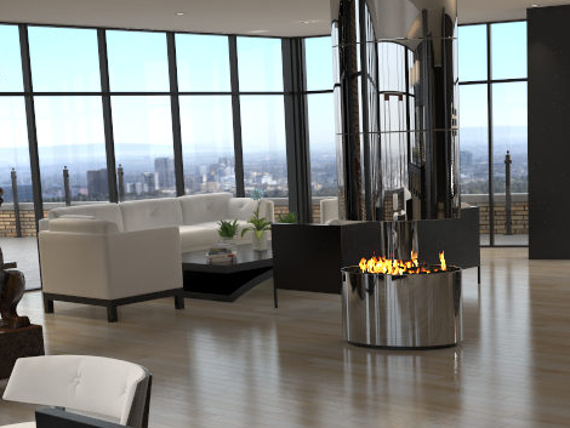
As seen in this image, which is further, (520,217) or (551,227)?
(520,217)

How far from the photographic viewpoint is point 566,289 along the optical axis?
31.8 ft

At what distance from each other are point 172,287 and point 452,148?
330 centimetres

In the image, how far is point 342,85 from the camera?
7.40m

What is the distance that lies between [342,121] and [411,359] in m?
1.70

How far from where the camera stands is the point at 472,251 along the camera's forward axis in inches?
401

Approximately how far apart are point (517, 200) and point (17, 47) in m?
6.14

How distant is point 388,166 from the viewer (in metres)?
7.21

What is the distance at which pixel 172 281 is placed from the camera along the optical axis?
9499 mm

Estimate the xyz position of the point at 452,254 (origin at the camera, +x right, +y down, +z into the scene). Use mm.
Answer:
(1564, 375, 9949)

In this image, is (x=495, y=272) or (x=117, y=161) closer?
(x=495, y=272)

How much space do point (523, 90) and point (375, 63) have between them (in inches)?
251

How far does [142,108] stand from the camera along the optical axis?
1240 cm

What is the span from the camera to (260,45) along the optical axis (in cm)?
1375

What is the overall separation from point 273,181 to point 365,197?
21.9ft

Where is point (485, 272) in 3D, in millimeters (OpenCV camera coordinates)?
(2092, 608, 11108)

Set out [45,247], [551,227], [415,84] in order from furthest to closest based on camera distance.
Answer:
[551,227], [45,247], [415,84]

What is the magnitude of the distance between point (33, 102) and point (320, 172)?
4270mm

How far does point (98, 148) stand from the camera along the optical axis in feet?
39.3

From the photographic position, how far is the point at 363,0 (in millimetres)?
7204

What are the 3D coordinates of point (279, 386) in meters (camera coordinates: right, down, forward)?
(-0.03, 1.04, 6.42)

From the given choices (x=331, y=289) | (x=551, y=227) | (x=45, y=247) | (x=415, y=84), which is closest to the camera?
(x=415, y=84)

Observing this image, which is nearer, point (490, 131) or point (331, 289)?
point (331, 289)
